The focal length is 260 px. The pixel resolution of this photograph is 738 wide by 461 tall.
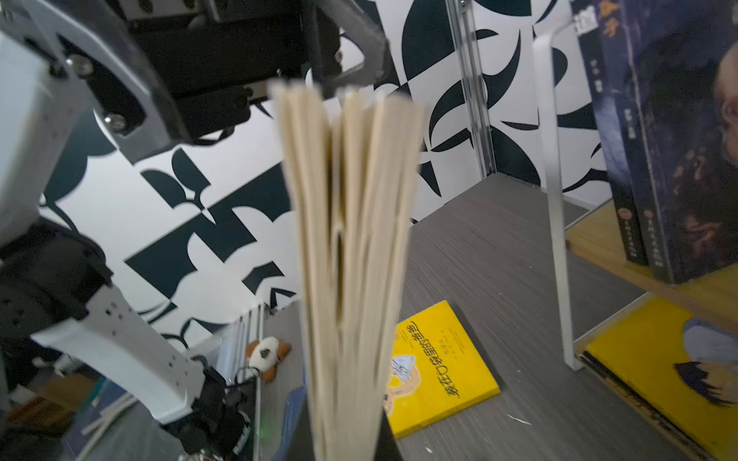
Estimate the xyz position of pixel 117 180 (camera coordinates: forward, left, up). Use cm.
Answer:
(51.9, 47.0, 9.9)

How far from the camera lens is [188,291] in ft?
2.177

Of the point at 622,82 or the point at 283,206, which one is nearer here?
the point at 622,82

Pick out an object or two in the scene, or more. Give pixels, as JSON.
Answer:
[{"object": "book", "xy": [351, 239]}]

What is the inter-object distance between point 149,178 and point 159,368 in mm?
373

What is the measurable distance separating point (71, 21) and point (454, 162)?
73.6cm

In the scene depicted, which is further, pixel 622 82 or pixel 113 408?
pixel 113 408

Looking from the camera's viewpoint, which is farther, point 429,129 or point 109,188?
point 429,129

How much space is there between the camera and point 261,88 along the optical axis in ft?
0.554

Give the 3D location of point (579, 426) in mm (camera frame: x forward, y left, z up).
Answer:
(287, -253, -201)

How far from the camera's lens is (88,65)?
0.104 m

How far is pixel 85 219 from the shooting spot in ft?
1.753

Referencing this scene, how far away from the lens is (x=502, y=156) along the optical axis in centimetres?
67.1

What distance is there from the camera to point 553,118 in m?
0.174

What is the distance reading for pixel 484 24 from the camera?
53.3 cm

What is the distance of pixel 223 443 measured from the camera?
0.415 metres

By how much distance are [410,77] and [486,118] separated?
0.222 metres

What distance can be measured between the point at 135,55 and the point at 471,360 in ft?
1.422
